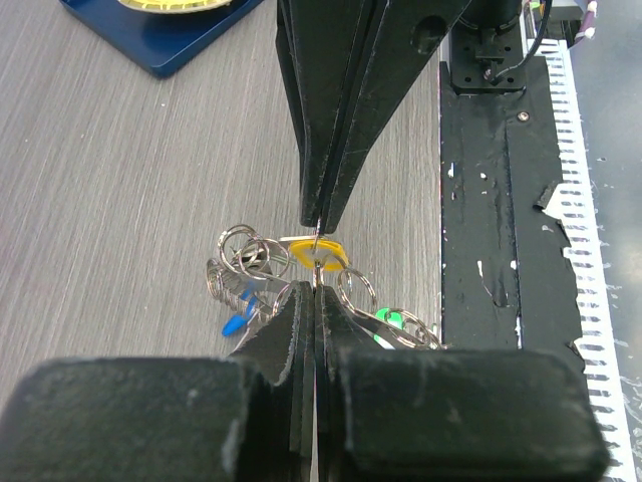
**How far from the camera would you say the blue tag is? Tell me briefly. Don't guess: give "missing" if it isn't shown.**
Estimated at 32 centimetres.

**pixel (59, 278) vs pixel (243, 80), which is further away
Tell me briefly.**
The farther one is pixel (243, 80).

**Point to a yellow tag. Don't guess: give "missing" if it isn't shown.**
(319, 256)

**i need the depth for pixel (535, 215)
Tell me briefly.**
Roughly 34 centimetres.

